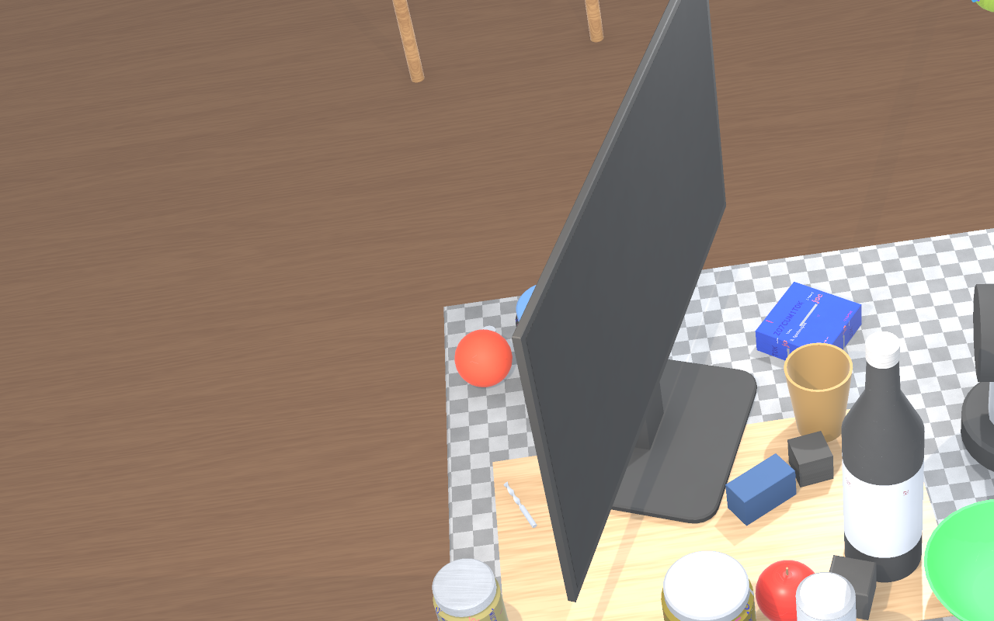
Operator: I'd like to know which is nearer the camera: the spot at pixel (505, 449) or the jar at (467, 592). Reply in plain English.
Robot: The jar at (467, 592), it seems.
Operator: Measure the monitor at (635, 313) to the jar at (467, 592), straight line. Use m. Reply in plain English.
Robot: Just about 0.33 m.
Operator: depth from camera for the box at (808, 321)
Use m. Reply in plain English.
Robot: It's 1.91 m away.
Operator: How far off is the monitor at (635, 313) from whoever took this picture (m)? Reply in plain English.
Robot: It's 1.68 m away.
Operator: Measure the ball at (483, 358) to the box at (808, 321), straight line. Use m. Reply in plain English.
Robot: Roughly 0.37 m.
